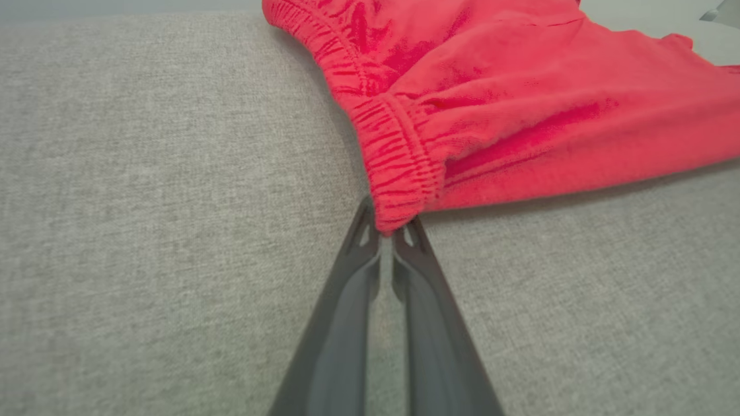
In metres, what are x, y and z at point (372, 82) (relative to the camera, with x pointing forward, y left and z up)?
(0.133, -0.001, 0.053)

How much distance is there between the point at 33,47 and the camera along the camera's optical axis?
15.0 centimetres

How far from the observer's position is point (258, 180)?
0.413ft

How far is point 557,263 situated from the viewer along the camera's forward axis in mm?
127

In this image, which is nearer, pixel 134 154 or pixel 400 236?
pixel 400 236

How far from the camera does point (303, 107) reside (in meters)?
0.150

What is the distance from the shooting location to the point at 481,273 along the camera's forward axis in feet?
0.393

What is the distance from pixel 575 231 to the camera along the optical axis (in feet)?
0.444

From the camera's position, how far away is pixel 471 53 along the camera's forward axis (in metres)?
0.144

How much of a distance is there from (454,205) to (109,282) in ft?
0.387

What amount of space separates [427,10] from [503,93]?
77 millimetres

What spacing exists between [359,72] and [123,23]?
0.146 m

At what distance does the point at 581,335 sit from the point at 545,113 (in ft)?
0.280

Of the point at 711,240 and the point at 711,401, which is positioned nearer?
the point at 711,401

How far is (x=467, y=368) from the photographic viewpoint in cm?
6.0

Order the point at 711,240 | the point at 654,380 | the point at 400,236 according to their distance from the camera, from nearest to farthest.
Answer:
1. the point at 400,236
2. the point at 654,380
3. the point at 711,240

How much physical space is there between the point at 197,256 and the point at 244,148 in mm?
48

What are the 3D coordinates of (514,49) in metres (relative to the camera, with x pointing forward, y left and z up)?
(0.159, -0.074, 0.082)

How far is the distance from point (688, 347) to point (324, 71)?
0.598 ft

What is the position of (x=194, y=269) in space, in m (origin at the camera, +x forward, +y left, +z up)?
(0.106, 0.057, -0.020)

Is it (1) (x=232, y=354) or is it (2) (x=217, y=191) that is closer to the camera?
(1) (x=232, y=354)

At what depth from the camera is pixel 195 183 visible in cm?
12.1

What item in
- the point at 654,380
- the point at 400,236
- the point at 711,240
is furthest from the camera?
the point at 711,240
